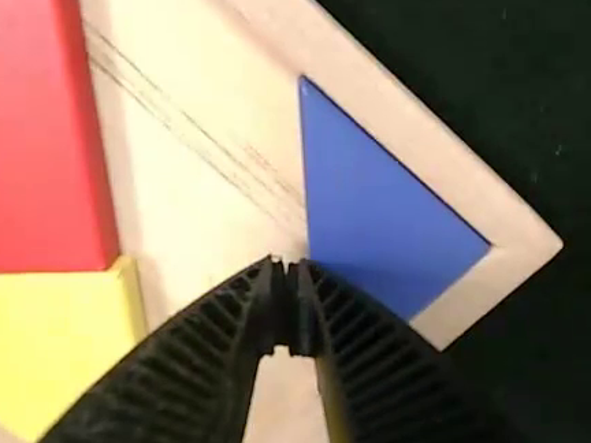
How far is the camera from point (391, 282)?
13.3 cm

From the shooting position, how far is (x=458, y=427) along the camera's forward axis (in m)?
0.09

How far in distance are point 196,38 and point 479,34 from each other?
53mm

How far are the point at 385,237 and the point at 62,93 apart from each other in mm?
69

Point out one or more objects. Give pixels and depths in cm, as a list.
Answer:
- dark blue triangle (368, 207): 12.6 cm

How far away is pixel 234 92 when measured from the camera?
121mm

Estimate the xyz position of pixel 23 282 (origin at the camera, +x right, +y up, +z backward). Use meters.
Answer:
(-0.057, -0.013, -0.136)

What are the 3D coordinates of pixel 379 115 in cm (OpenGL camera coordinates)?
(1.6, 2.0, -11.8)

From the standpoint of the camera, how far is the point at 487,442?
8.6cm

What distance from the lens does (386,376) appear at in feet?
0.33

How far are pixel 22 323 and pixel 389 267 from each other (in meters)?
0.08

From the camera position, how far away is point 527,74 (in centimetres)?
11.5

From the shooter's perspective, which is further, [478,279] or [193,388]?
[478,279]

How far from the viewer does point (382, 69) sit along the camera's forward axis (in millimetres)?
115

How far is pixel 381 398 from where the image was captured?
95mm

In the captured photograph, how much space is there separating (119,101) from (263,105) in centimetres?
2.8

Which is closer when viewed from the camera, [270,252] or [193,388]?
[193,388]

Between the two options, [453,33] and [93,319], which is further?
[93,319]
